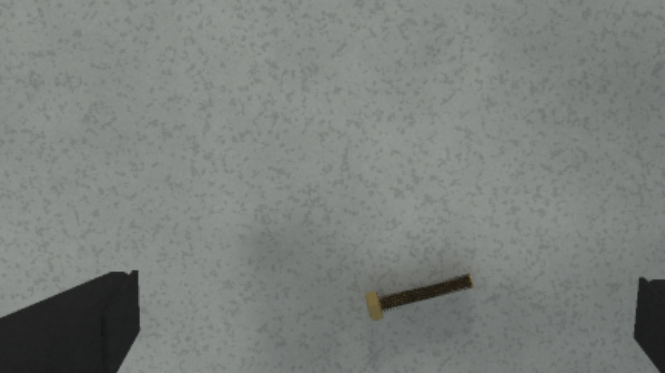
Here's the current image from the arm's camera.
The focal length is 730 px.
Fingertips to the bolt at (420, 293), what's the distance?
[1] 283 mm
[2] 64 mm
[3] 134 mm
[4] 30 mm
[2]
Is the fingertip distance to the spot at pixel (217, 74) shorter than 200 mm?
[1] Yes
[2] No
[1]
